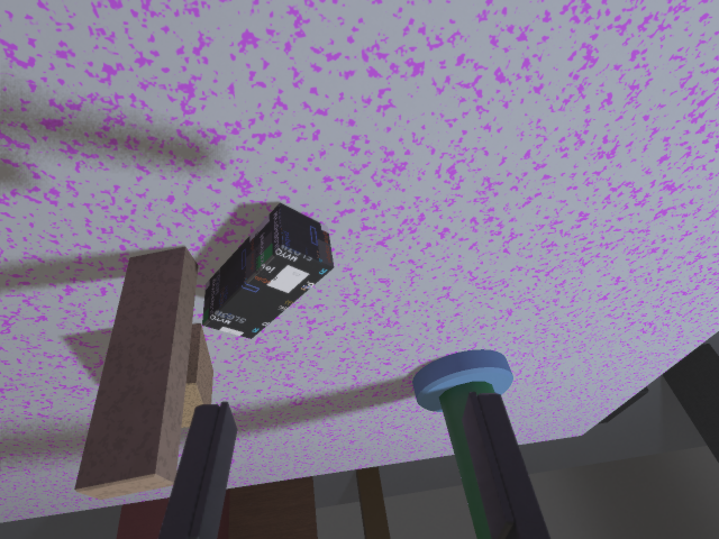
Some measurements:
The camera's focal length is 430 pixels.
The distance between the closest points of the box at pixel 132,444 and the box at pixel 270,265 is 1.1 cm.
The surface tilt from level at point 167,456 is 90 degrees.
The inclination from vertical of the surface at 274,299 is 90 degrees.
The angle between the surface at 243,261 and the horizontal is 90 degrees.
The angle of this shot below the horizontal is 39 degrees.
